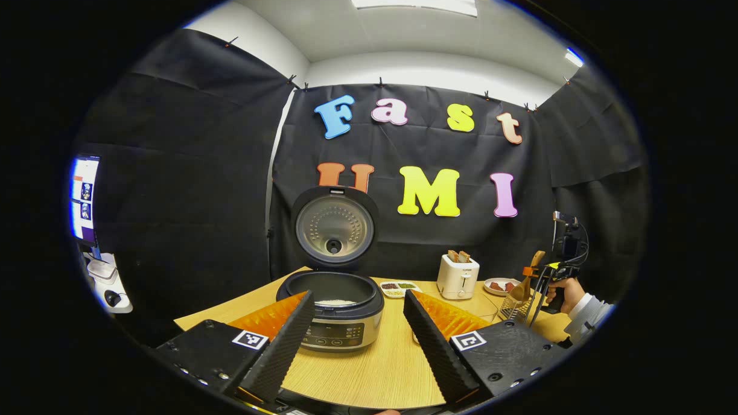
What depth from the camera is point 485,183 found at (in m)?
0.977

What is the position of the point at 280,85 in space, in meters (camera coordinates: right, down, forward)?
(-0.599, -0.956, 0.962)

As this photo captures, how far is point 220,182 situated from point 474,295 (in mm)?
1318

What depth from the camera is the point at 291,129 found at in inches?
42.81

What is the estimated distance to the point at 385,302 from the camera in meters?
0.603

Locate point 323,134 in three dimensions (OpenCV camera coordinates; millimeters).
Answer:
(-285, -522, 1105)

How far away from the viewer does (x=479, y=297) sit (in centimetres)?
59.5

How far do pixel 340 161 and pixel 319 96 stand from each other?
0.618m

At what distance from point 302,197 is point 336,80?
1276 millimetres

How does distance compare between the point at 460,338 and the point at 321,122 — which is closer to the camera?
the point at 460,338

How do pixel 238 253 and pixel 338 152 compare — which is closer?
pixel 238 253

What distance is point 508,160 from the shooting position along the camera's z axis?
3.121 feet

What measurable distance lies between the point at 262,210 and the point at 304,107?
32.68 inches

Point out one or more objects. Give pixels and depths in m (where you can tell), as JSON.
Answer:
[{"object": "wire chopstick holder", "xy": [513, 304]}, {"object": "open rice cooker", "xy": [331, 307], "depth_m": 0.292}]

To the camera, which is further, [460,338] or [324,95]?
[324,95]

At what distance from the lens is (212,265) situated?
709 millimetres

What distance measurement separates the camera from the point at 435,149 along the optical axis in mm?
1043

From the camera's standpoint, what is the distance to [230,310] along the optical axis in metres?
0.360
